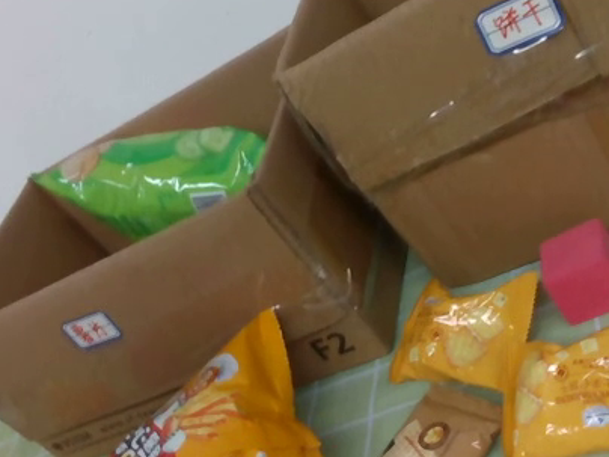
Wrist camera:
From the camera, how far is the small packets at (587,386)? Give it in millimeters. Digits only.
428

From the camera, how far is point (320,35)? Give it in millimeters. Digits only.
578

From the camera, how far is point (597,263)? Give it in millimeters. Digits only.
479

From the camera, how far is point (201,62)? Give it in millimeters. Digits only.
729

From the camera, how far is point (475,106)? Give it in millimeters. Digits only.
488

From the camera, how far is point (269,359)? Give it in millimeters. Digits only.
549

